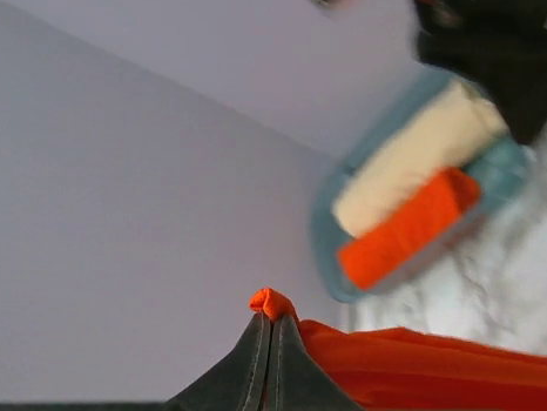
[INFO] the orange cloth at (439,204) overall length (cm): 22.3
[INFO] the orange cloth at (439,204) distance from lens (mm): 605
